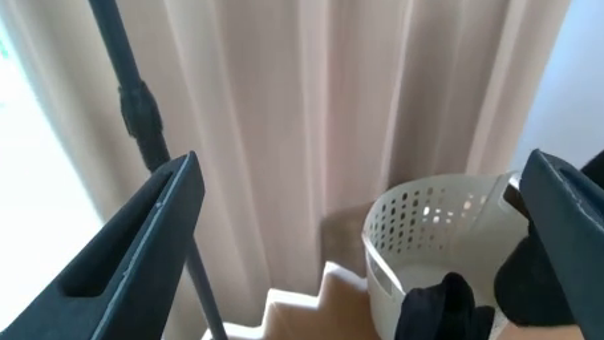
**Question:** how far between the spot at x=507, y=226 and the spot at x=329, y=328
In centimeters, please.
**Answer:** 52.4 cm

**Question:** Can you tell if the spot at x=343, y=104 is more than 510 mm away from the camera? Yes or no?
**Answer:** Yes

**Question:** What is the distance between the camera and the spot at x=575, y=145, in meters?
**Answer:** 1.099 m

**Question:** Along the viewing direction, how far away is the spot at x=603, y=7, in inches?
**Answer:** 36.5 in

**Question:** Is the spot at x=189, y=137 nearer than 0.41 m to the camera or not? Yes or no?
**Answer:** No

